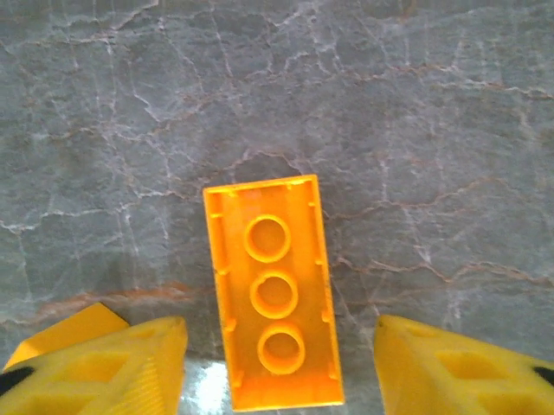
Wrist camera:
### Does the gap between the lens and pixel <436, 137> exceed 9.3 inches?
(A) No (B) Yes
A

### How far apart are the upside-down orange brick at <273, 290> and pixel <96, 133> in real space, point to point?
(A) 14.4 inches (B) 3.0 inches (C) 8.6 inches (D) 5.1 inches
B

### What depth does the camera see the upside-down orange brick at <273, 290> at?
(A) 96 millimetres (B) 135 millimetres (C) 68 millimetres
A

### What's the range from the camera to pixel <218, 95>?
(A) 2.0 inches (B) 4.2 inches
B

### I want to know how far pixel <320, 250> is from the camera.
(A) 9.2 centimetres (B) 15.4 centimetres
A

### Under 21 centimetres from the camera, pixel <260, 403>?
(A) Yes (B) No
A

